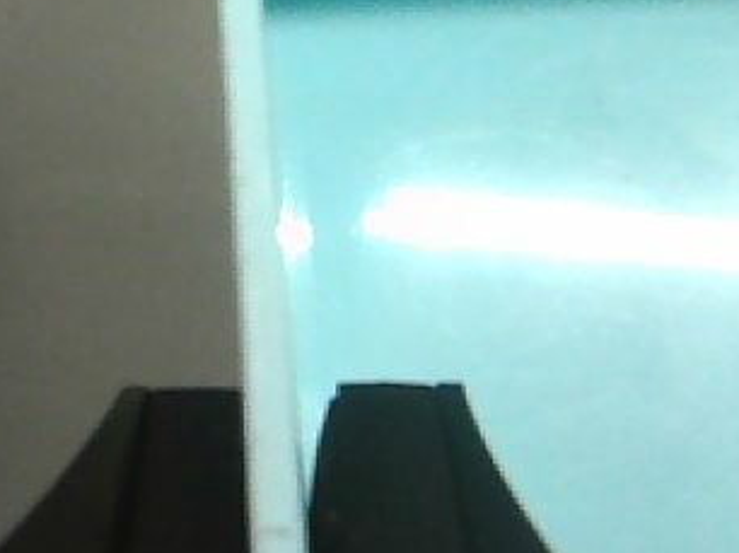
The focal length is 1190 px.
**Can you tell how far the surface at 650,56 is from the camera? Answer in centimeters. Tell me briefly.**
I'd say 23.4 cm.

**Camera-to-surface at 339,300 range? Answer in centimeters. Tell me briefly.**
The depth is 22.2 cm.

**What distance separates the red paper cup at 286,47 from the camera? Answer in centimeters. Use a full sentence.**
I'd need a view that shows the red paper cup, and this one doesn't.

